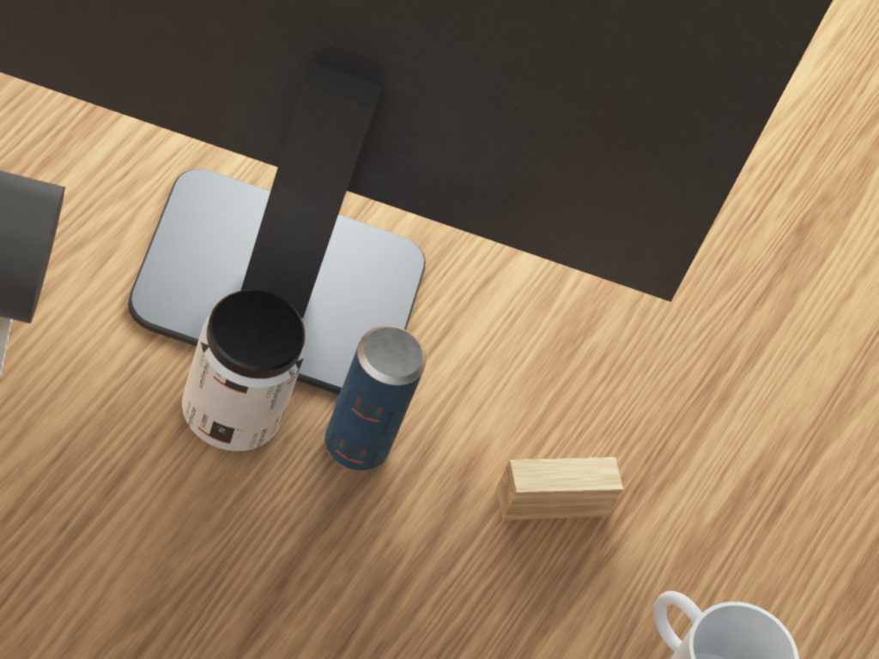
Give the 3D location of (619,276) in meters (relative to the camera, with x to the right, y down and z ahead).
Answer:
(0.139, -0.041, 2.010)

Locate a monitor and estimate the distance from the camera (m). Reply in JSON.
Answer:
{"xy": [421, 131], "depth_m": 1.932}

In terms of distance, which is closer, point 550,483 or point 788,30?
point 788,30

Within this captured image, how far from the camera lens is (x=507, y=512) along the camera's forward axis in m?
2.039

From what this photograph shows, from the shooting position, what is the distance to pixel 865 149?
93.16 inches

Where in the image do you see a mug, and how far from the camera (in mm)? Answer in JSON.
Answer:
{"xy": [724, 631], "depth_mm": 1989}

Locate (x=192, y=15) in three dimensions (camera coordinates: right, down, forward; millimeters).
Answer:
(-180, -228, 1892)

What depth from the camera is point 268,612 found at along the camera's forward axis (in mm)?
1954

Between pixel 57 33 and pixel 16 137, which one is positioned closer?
pixel 57 33

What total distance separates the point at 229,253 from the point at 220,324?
18.3 cm

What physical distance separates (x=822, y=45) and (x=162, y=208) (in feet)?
2.210

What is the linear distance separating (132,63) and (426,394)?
1.202 ft

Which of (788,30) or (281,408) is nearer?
(788,30)

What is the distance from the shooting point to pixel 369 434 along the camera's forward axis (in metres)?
1.995

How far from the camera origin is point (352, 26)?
6.107 feet

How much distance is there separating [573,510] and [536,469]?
51mm

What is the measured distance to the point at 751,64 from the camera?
5.901 ft

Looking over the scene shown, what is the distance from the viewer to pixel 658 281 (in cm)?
200.3

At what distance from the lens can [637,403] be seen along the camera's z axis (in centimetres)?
214.4
